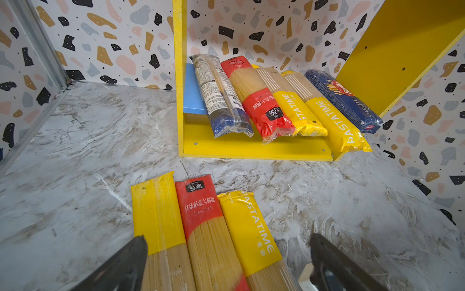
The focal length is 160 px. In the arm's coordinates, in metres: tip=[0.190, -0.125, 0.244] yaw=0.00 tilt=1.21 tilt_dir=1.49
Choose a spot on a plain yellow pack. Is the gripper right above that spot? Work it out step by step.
Plain yellow pack: pixel (346, 137)
Where the gripper would land: (196, 290)
Gap right in the picture ≈ 0.260 m
Gap up in the picture ≈ 0.215 m
Picture right, in the arm's axes = (cos(yaw), sin(yaw)) = (cos(0.00), sin(0.00)) = (1.000, 0.000)
Picture up, in the arm's axes = (-sin(yaw), cos(yaw)) = (0.000, 1.000)
Move = gap right × picture right + gap up × picture up = 0.260 × (1.000, 0.000) + 0.215 × (0.000, 1.000) = (0.260, 0.215) m
New position = tip + move = (0.190, -0.125) + (0.260, 0.215) = (0.450, 0.090) m
Distance to move = √(0.260² + 0.215²) = 0.337 m
Lined up (within 0.02 m)? 0.337 ≥ 0.02, so no
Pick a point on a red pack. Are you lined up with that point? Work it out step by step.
Red pack: pixel (273, 124)
Where the gripper would land: (196, 290)
Gap right in the picture ≈ 0.107 m
Gap up in the picture ≈ 0.222 m
Picture right, in the arm's axes = (cos(yaw), sin(yaw)) = (cos(0.00), sin(0.00)) = (1.000, 0.000)
Picture up, in the arm's axes = (-sin(yaw), cos(yaw)) = (0.000, 1.000)
Move = gap right × picture right + gap up × picture up = 0.107 × (1.000, 0.000) + 0.222 × (0.000, 1.000) = (0.107, 0.222) m
New position = tip + move = (0.190, -0.125) + (0.107, 0.222) = (0.297, 0.097) m
Distance to move = √(0.107² + 0.222²) = 0.246 m
Lined up (within 0.02 m)? 0.246 ≥ 0.02, so no
